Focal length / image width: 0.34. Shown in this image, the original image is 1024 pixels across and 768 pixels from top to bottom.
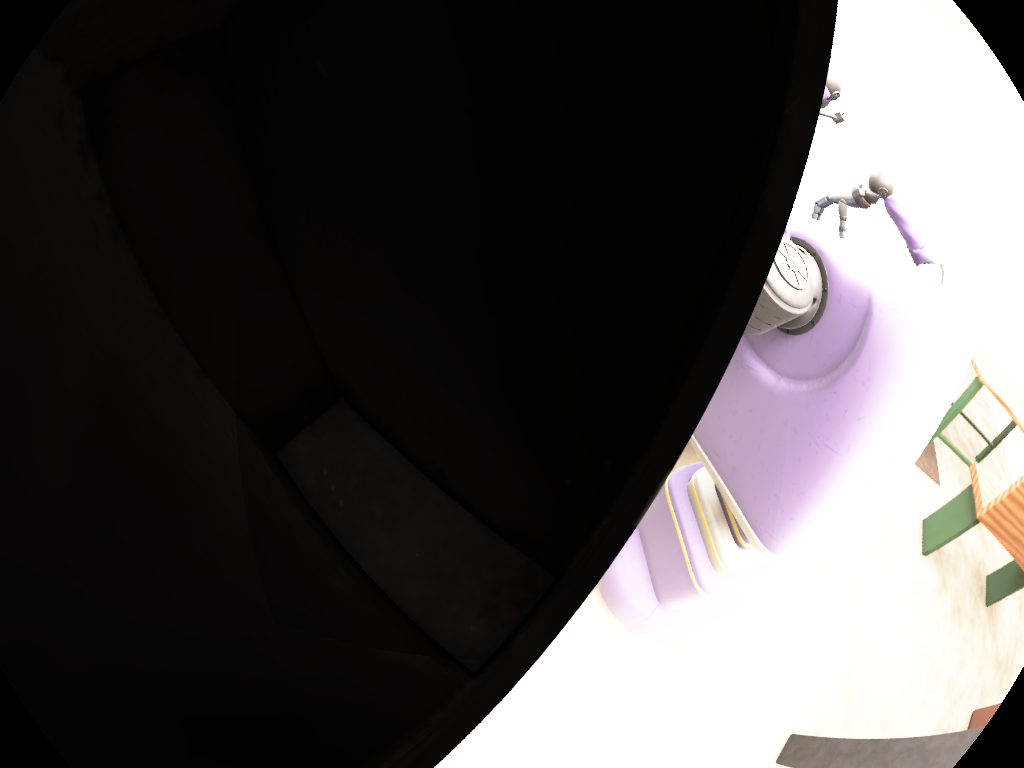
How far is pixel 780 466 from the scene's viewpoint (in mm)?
360

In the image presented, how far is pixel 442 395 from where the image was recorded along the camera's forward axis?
715 millimetres

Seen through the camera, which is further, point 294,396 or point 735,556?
point 294,396

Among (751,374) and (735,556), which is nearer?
(751,374)

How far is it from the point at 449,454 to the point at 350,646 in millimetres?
595

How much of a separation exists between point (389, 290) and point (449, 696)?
0.794 metres

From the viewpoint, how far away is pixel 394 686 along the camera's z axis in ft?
1.207

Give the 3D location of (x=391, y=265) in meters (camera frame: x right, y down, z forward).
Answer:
(-0.197, -0.194, 0.532)

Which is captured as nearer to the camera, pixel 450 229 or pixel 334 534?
pixel 450 229

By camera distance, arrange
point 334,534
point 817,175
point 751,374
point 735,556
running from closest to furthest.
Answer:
point 751,374 → point 735,556 → point 334,534 → point 817,175

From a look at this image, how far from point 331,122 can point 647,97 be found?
1.572 ft

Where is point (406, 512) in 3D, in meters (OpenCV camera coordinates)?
(-0.384, 0.468, 1.188)

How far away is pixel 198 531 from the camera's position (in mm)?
262

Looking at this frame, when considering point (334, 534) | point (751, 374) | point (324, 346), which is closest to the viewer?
point (751, 374)

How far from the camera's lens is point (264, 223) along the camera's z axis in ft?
2.878

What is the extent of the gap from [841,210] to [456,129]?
905 millimetres

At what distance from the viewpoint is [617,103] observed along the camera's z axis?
0.190m

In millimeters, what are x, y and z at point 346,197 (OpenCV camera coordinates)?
(-280, -316, 493)

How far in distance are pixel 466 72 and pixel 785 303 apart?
1.258 ft

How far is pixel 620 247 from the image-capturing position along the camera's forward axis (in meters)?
0.272

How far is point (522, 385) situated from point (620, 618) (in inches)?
33.89

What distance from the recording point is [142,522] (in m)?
0.166

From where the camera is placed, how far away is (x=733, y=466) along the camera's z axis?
46.6 centimetres
